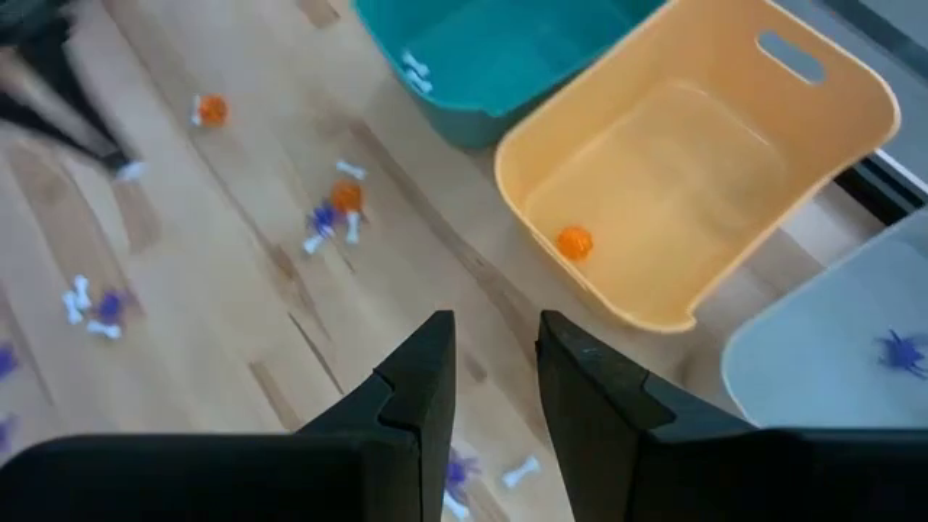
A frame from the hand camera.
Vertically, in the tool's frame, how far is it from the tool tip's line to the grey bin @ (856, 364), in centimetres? 10.8 cm down
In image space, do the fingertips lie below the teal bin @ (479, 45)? yep
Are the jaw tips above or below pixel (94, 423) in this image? above
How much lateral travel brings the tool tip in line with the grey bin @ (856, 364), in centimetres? 23.5 cm right
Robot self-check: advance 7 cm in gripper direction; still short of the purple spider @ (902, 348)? yep
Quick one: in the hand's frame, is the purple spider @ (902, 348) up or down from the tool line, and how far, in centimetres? 9.8 cm down
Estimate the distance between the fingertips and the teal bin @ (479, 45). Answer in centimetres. 33.4 cm
